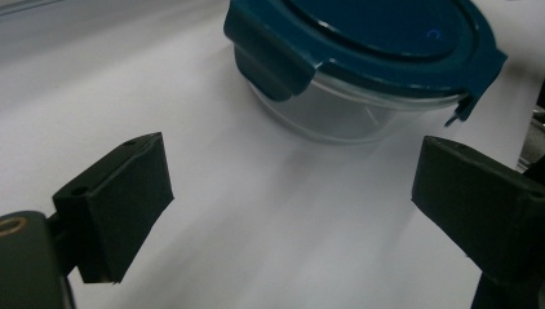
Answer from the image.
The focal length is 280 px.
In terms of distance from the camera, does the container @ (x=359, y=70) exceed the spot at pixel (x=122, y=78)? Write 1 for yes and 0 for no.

0

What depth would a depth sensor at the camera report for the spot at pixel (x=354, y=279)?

137 mm

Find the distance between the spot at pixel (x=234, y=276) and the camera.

125 mm

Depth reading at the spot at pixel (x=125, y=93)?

164 mm

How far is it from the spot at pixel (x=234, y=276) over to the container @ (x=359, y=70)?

104 mm

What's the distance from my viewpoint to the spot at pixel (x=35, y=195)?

124 mm

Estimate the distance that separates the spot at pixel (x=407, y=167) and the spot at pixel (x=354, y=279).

86 mm

